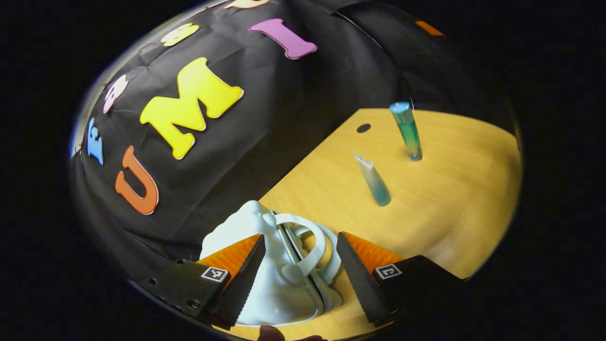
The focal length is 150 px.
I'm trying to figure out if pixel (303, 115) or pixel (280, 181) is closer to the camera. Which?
The closer one is pixel (303, 115).

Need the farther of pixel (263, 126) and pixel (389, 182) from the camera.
The farther one is pixel (263, 126).

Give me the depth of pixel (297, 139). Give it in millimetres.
Estimated at 526 mm.

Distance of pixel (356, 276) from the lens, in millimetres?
Maybe 74 mm.

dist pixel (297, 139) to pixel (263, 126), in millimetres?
Close to 132 mm.

